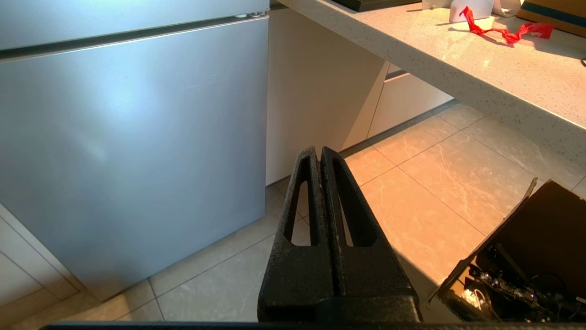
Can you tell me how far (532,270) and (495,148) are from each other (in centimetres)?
78.0

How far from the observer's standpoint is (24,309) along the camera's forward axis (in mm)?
873

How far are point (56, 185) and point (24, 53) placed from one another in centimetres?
27.4

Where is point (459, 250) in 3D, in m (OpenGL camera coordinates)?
(0.664, -0.339, -1.169)

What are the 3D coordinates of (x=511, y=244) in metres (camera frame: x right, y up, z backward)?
(0.789, -0.286, -1.055)

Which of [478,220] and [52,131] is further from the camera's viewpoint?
[478,220]

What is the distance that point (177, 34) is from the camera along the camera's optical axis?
0.569 metres

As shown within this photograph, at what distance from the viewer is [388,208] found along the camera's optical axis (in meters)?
1.290

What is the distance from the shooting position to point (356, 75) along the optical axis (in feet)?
3.603

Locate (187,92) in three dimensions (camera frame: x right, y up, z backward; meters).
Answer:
(-0.238, 0.163, -0.658)

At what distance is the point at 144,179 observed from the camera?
0.732 m

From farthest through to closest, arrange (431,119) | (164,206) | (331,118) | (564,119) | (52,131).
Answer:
(431,119)
(331,118)
(164,206)
(52,131)
(564,119)

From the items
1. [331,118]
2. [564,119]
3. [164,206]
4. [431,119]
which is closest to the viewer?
[564,119]

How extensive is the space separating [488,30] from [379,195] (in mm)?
902

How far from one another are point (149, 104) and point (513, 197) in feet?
5.137

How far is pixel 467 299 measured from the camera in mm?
977

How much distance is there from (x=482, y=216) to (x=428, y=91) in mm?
662

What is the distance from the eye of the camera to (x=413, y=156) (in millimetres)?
1521

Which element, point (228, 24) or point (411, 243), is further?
point (411, 243)

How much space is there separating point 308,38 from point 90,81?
0.569 m

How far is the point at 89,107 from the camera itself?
1.824ft

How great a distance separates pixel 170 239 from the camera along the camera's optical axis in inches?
36.34

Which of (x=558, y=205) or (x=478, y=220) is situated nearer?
(x=558, y=205)
